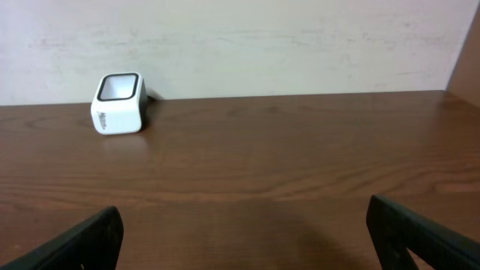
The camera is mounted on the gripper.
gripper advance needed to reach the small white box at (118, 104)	36 centimetres
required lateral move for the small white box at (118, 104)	left
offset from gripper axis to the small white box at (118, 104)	22 centimetres left / 7 centimetres down
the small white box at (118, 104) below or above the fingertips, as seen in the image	above
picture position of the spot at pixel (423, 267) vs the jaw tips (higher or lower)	lower
